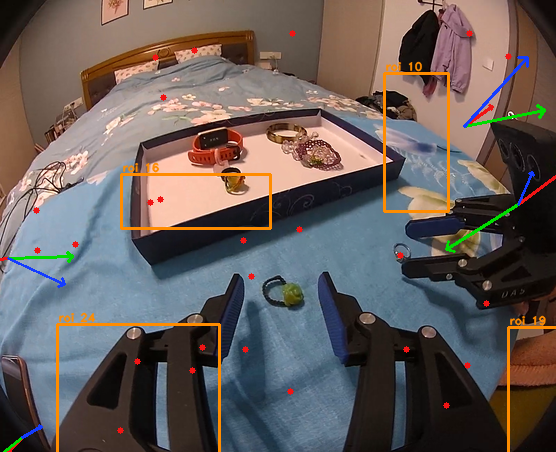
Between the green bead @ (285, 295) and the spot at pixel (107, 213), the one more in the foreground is the green bead @ (285, 295).
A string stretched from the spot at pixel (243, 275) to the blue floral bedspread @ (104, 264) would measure 0.13 metres.
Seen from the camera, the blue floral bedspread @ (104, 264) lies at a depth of 0.14 metres.
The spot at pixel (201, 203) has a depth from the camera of 0.19 metres.
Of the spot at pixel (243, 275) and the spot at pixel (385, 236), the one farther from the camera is the spot at pixel (385, 236).
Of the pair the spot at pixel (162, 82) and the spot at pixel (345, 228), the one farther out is the spot at pixel (162, 82).
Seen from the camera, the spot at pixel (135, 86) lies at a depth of 1.12 metres.
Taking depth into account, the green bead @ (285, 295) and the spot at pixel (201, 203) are 0.12 metres apart.
